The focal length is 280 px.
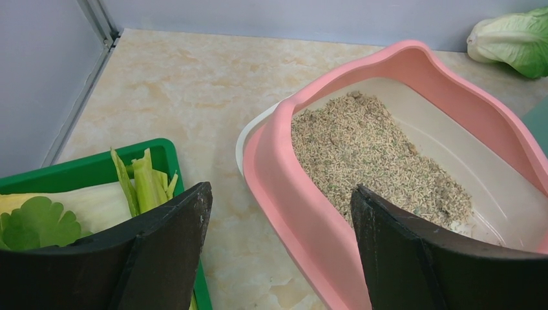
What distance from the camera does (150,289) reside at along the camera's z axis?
81mm

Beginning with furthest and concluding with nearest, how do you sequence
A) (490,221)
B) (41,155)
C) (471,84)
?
(41,155), (490,221), (471,84)

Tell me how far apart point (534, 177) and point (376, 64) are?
208 millimetres

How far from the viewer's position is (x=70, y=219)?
0.825 ft

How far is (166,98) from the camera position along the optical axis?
455mm

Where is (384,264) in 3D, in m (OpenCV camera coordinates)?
(0.038, 0.039, 0.100)

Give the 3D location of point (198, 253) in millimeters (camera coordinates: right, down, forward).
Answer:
(-36, 45, 127)

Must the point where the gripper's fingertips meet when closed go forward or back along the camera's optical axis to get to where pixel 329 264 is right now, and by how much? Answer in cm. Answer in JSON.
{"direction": "forward", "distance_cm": 8.3}

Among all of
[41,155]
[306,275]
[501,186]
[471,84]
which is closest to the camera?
[306,275]

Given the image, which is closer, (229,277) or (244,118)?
(229,277)

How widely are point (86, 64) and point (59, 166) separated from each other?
0.30 meters

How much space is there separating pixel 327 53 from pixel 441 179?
12.07 inches

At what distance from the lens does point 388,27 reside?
55.1 centimetres

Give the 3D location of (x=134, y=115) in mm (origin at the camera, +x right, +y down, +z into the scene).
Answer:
(-225, -61, 434)

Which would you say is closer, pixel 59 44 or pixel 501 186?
pixel 501 186

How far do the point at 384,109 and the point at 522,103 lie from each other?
29.1cm

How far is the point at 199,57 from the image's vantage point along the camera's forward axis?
1.678ft

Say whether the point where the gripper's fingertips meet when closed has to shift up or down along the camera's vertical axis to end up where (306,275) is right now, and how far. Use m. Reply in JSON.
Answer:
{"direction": "down", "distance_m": 0.088}

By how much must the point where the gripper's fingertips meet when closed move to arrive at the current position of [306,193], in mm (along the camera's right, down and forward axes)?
(23, 12, 78)

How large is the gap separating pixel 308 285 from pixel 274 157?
0.568 ft

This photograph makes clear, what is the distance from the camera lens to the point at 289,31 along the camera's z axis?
0.56 meters

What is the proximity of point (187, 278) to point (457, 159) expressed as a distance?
393mm

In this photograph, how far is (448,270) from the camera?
0.06 metres

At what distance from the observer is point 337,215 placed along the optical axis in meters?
0.21

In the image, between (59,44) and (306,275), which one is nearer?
(306,275)

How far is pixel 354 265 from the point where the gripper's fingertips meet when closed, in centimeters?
10.4

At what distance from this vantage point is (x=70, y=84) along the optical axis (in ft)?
1.59
